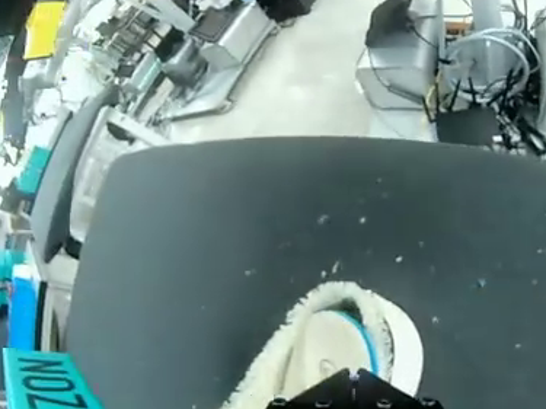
Measured from the camera, the surface at (392, 10) sits behind the surface at (315, 267) by 52.8 centimetres.
distance from the surface at (217, 48) to the surface at (392, 10) is roughly 117.1 centimetres
In camera coordinates, the surface at (511, 197) has a depth of 14.8 centimetres.
The surface at (498, 162) lies at roughly 16.1 centimetres from the camera.
The camera is separated from the surface at (318, 160) by 24.6 centimetres.
A straight line from the surface at (353, 194) to the surface at (318, 160) would be 4.7 centimetres long.
Between the surface at (217, 48) and the surface at (353, 194), the one that lies farther from the camera is the surface at (217, 48).
